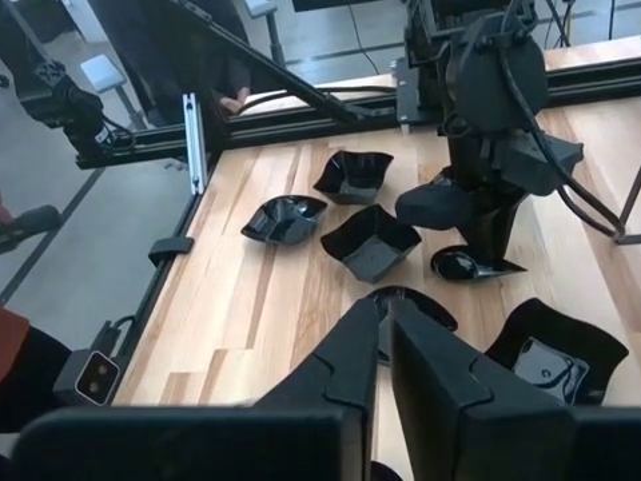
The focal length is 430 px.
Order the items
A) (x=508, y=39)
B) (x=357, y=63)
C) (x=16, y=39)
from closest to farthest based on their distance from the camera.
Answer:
(x=508, y=39) → (x=16, y=39) → (x=357, y=63)

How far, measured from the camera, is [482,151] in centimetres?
34.6

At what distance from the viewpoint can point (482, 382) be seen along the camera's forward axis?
0.06 m

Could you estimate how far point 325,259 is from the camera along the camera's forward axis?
0.52 m

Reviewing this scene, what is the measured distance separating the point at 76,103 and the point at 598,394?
2.659ft

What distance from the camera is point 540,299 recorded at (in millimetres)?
373

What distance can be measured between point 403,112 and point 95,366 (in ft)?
1.69

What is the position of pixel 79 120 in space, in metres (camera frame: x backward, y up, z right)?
(-0.741, 0.200, -0.403)

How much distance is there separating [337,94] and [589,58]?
0.41m

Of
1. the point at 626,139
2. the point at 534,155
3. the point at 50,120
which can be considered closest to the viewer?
the point at 534,155

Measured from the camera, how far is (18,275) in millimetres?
1967

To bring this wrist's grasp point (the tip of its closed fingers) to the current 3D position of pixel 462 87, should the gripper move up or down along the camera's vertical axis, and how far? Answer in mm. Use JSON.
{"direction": "up", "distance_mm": 124}

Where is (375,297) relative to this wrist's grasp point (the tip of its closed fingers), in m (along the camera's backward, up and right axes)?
(-0.321, -0.038, 0.040)

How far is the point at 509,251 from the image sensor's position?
45.9cm

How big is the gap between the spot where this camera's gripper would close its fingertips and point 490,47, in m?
0.25

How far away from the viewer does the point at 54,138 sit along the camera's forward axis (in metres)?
2.82

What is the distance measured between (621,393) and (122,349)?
1.593 feet

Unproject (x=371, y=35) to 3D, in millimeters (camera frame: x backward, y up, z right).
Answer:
(-2565, 1221, 309)

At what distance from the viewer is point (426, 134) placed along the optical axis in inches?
25.19

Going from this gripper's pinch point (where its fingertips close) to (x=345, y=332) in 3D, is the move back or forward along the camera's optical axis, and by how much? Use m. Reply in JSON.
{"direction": "back", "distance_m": 0.023}

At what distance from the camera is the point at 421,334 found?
83mm

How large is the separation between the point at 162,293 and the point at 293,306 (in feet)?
0.58

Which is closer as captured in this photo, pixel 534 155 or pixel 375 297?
pixel 534 155

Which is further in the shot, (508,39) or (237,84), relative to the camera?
(237,84)

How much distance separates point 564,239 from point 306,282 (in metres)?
0.29

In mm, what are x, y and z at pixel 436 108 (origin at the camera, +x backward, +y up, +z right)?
(-643, 197, 174)

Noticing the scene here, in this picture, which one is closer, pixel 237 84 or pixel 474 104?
pixel 474 104
